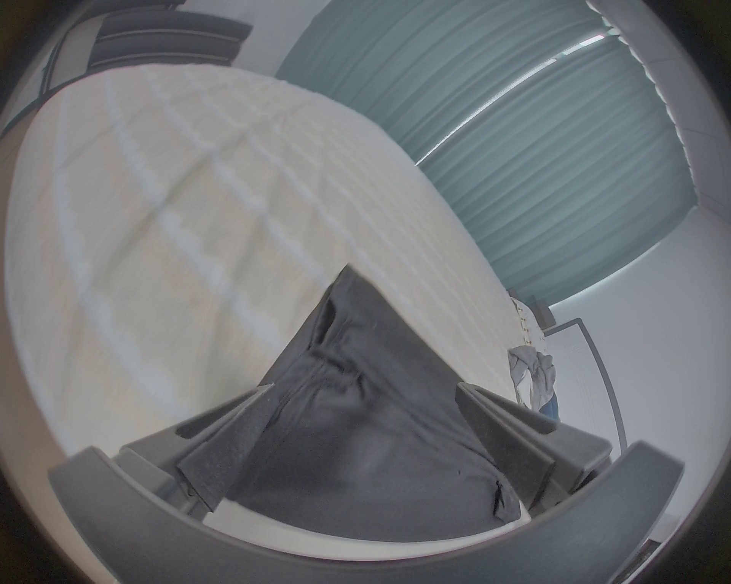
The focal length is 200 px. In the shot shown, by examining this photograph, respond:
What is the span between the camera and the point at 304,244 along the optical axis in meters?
0.187

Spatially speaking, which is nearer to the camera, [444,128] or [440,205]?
[440,205]

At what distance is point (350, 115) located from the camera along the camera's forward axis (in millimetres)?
661

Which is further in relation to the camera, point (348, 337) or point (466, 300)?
point (466, 300)

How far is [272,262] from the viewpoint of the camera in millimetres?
155

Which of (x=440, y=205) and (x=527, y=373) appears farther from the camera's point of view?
(x=440, y=205)

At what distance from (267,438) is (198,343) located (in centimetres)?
6.9

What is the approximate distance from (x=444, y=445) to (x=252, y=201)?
0.327 meters

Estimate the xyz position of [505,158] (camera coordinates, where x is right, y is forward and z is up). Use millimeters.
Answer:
(986, 1027, 942)

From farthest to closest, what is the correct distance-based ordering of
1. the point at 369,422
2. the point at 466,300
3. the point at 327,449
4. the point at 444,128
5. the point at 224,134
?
the point at 444,128, the point at 466,300, the point at 224,134, the point at 369,422, the point at 327,449

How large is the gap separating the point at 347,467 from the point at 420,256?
13.50 inches

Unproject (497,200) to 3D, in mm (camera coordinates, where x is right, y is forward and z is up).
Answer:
(988, 1215, 683)

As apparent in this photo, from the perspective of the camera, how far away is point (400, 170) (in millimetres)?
639

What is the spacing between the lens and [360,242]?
25.4cm

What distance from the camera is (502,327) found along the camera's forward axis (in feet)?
2.144

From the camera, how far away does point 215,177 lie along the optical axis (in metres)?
0.142

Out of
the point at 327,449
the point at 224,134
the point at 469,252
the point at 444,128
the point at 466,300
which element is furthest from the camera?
the point at 444,128

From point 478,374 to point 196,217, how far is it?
46.0 cm

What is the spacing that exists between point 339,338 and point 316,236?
0.369 ft

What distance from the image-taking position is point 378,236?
0.293 meters

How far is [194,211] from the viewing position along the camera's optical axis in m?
0.120

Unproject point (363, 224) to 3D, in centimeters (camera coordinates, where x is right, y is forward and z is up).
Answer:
(-0.2, 27.8, 9.9)

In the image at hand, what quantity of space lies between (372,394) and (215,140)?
1.030 feet
